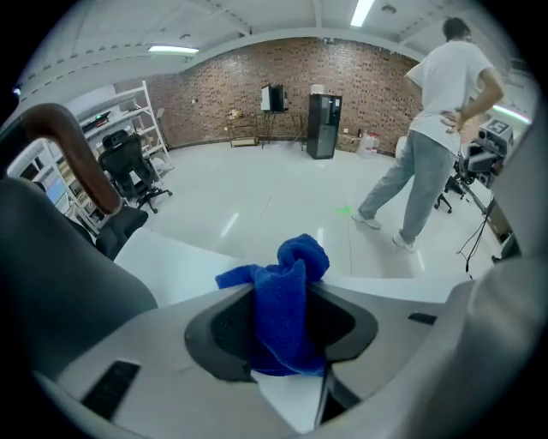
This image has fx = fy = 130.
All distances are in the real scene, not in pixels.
Next, the distance between the spot at pixel (x=280, y=318) and the spot at pixel (x=304, y=155). Answer: 8.7 ft
Next, the distance between the spot at pixel (x=328, y=159) and the spot at pixel (x=275, y=121). Answer: 6.1 ft
Next, the distance between the spot at pixel (x=356, y=159) and the spot at pixel (x=260, y=189). Answer: 7.0 ft
What distance separates the spot at pixel (x=260, y=189) from the camera? Answer: 5.2 ft
Compared with the spot at pixel (x=241, y=167), is the spot at pixel (x=280, y=318) farther from the camera? Answer: no
Is the spot at pixel (x=328, y=159) further away from the camera than the spot at pixel (x=275, y=121)? Answer: no
